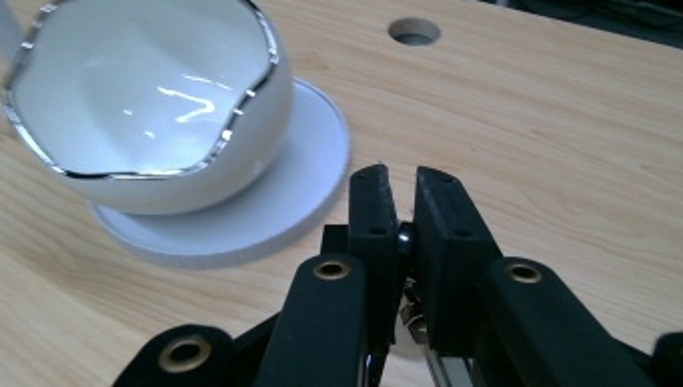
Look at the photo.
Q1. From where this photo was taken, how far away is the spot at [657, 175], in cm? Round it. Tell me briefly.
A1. Looking through the camera, the spot at [657, 175] is about 29 cm away.

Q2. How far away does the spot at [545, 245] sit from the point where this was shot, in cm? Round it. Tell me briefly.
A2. The spot at [545, 245] appears at a camera distance of 25 cm.

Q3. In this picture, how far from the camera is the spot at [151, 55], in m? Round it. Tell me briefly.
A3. From the viewpoint of this photo, the spot at [151, 55] is 0.26 m away.

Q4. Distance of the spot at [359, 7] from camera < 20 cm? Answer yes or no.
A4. no

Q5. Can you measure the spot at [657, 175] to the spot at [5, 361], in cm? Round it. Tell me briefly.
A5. The distance separating the spot at [657, 175] and the spot at [5, 361] is roughly 40 cm.

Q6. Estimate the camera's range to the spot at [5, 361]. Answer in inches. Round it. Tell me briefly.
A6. Along the camera's viewing axis, the spot at [5, 361] is 9 in out.

